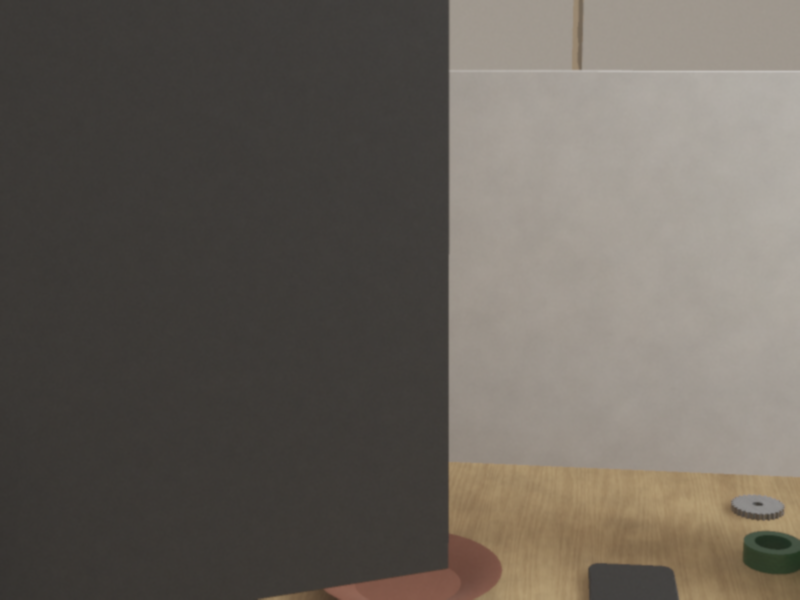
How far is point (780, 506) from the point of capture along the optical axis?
126.4cm

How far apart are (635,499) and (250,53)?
0.758 m

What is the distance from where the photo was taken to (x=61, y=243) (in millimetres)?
684

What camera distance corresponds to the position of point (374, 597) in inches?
42.86

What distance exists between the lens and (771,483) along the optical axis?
1341 mm

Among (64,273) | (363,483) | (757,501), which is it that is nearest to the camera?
(64,273)

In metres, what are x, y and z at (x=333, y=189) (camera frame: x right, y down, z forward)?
(-0.037, -0.061, 0.728)

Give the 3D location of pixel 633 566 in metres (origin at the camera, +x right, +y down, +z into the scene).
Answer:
(0.202, 0.230, 1.133)

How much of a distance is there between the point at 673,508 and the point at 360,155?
0.683 m

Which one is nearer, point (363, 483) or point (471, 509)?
point (363, 483)

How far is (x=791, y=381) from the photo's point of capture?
5.327 ft

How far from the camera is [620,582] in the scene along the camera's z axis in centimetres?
110.3

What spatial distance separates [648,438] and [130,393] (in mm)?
1066

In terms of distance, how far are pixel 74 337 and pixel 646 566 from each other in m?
0.619

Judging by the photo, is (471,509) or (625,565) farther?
(471,509)

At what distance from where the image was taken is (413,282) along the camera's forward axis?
75.6 centimetres

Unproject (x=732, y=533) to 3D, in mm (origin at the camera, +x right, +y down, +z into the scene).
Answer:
(310, 217, 1220)

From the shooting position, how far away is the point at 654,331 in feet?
5.359

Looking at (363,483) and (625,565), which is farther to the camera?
(625,565)

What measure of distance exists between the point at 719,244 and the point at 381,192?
3.110 feet

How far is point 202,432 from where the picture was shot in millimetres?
733

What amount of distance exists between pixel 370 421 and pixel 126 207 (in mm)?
190

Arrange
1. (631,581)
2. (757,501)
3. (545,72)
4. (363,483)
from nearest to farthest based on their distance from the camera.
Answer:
(363,483) → (631,581) → (757,501) → (545,72)
